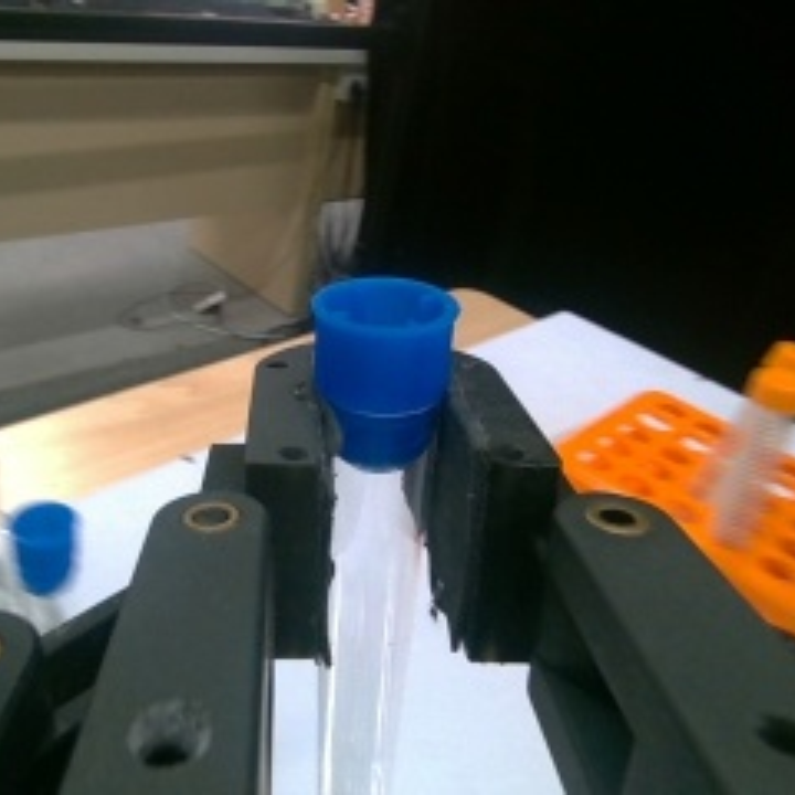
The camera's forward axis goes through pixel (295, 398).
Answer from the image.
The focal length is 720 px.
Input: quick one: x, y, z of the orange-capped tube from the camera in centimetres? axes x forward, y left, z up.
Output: (29.2, -19.1, -1.7)
